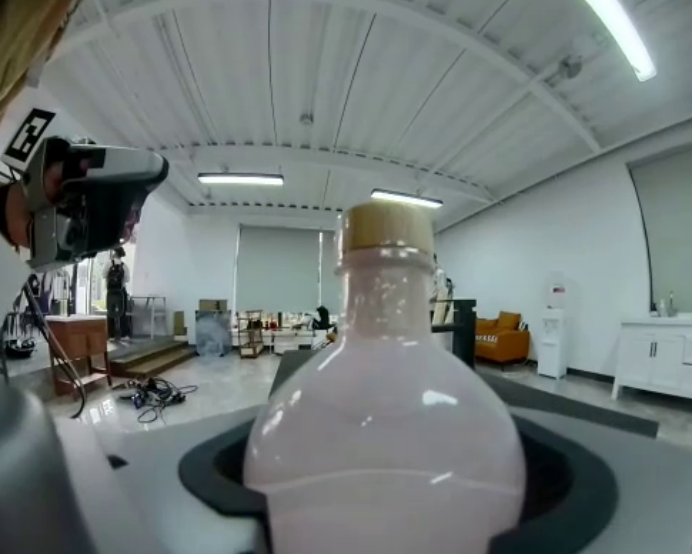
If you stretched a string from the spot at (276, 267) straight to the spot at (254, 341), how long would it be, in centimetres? about 150.8 cm
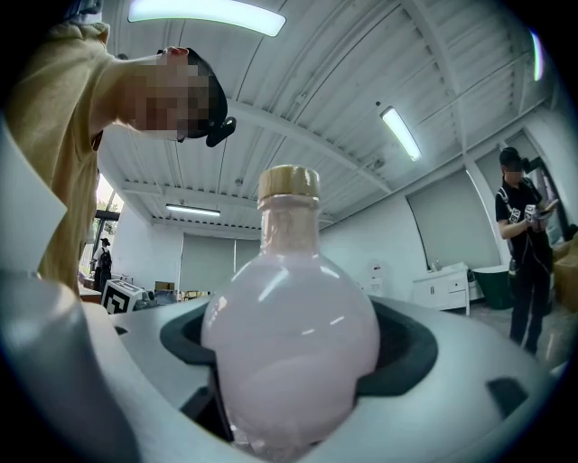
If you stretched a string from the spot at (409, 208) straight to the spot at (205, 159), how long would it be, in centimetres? about 394.0 cm
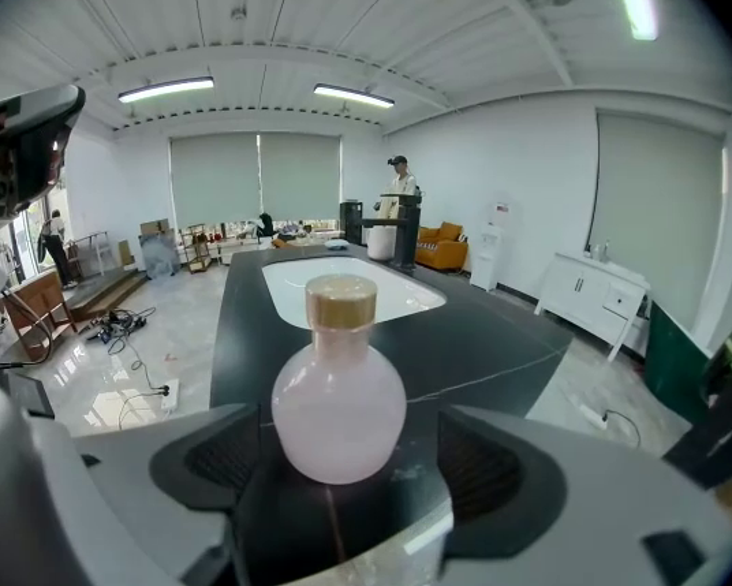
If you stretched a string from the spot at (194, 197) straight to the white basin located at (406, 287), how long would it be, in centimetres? about 445.5 cm
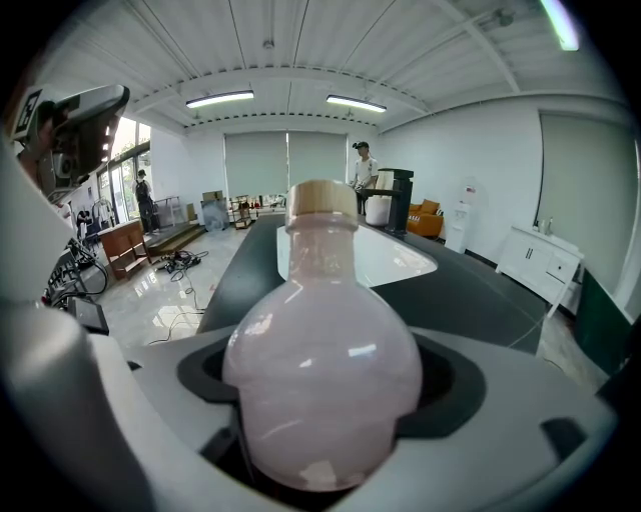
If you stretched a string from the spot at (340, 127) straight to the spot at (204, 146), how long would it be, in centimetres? about 363.0 cm
